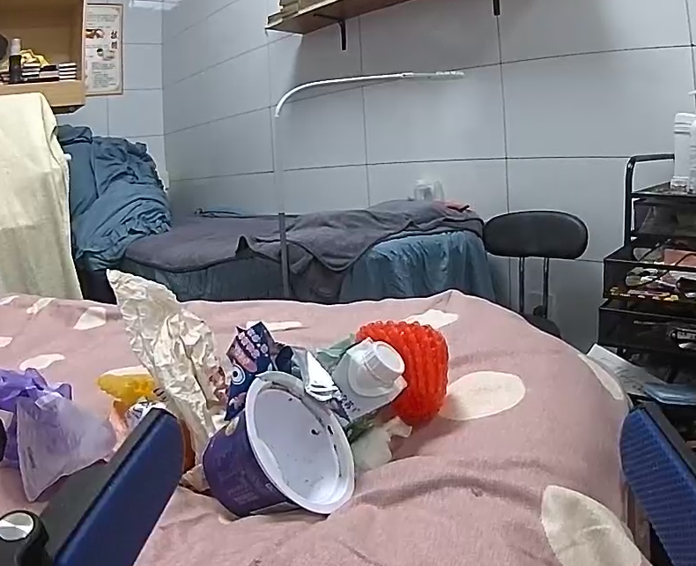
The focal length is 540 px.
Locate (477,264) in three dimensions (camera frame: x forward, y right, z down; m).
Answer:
(1.467, 0.357, -0.049)

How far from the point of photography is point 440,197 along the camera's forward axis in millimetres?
1776

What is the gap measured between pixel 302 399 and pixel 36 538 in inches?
10.54

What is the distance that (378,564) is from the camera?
0.223 meters

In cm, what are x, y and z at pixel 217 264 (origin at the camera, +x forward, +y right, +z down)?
(146.2, -36.0, -4.8)

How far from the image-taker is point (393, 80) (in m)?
1.828

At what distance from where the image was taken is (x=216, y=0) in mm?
2576

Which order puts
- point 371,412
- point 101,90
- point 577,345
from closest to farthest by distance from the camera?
point 371,412 < point 577,345 < point 101,90

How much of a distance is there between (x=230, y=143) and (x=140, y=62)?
1044 millimetres

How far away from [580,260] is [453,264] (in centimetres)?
39.6

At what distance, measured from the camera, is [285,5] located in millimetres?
1880

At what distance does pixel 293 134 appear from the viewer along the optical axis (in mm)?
2271

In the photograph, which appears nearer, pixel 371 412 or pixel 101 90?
pixel 371 412

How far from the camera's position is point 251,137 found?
250.8 cm

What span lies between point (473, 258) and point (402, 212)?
23.3 centimetres

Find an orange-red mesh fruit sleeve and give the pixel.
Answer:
(418, 370)

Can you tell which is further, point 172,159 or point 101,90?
point 172,159

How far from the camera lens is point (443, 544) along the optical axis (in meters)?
0.235
